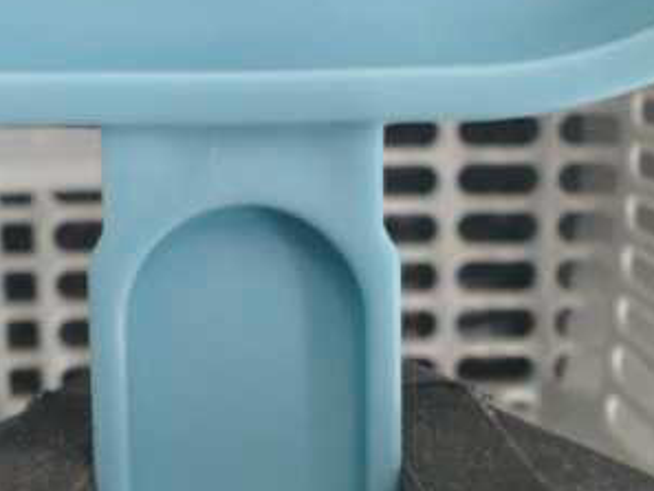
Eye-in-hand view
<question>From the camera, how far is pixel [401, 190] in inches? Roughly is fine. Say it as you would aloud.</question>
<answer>Sixteen inches.</answer>
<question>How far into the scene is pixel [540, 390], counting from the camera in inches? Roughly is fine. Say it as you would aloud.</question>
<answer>Sixteen inches.</answer>
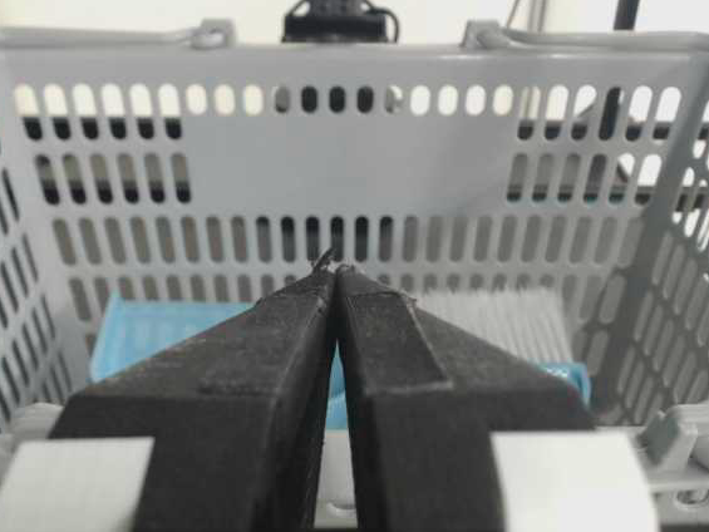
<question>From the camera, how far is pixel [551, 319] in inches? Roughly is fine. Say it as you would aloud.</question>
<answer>Nineteen inches.</answer>
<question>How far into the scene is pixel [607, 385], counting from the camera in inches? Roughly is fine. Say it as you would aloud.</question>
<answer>Twenty-two inches.</answer>
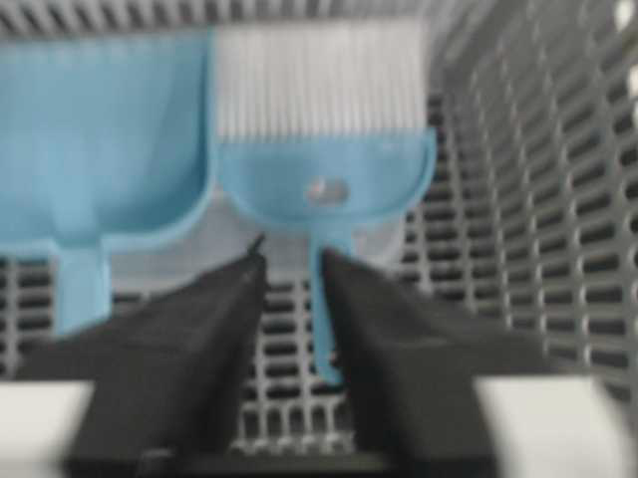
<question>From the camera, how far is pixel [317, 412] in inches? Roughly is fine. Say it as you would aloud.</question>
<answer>Seventeen inches.</answer>
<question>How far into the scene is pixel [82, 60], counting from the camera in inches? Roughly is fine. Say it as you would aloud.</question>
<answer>Fifteen inches.</answer>
